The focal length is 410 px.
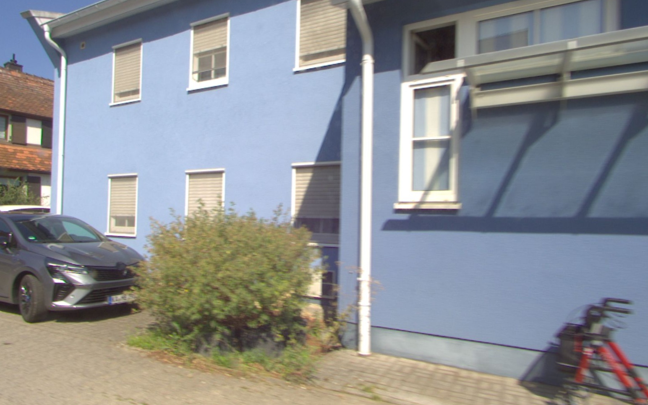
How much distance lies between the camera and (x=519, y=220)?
156 inches

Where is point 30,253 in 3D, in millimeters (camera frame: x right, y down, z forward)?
(-4004, 672, 5339)

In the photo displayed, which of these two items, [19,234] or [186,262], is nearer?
[186,262]

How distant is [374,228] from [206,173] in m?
4.23

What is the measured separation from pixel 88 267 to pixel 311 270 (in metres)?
3.11

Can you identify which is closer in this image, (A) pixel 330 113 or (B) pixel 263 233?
(B) pixel 263 233

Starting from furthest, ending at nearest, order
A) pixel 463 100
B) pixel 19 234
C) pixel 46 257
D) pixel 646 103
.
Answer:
1. pixel 19 234
2. pixel 46 257
3. pixel 463 100
4. pixel 646 103

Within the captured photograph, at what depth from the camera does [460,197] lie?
430 centimetres

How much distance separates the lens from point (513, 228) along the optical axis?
3.97 m

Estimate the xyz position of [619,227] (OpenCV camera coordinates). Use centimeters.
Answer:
(247, 20, 363)

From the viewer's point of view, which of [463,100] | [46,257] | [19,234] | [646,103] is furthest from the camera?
[19,234]

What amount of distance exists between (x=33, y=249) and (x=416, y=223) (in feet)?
16.4

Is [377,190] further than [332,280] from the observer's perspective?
No

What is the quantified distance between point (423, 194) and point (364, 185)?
25.1 inches

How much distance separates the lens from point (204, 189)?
7670mm

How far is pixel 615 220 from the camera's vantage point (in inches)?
143

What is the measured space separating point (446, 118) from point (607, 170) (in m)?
1.50

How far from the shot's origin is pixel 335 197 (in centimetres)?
648

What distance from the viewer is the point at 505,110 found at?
4074 millimetres

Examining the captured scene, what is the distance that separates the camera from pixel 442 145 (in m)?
4.48

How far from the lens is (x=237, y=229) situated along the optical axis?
4.37m

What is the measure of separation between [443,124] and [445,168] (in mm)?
456

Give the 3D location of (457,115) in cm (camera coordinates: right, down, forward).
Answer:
(136, -86, 438)
